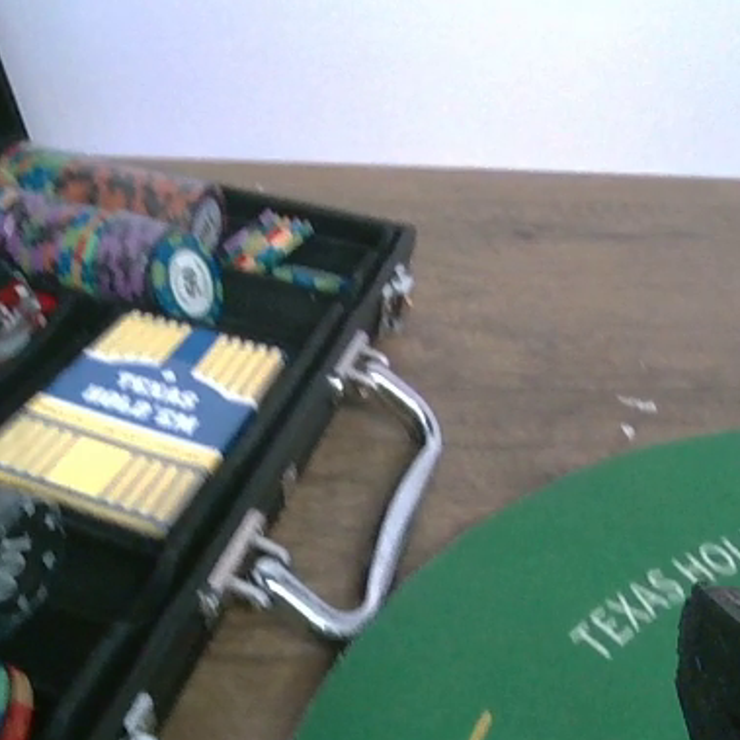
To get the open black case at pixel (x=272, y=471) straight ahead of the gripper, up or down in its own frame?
Down.

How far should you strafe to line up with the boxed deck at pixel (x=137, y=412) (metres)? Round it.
Left by 0.06 m.

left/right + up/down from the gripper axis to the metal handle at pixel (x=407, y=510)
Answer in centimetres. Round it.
Right by 3 cm, then down by 7 cm.

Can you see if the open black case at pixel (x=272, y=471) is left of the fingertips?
Yep.

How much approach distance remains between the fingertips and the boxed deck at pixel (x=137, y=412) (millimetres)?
143 mm.

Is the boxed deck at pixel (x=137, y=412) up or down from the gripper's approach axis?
Down.

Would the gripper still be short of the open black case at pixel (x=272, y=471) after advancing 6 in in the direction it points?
Nope.

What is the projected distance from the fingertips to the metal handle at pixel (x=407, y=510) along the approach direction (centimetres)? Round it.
13 cm.

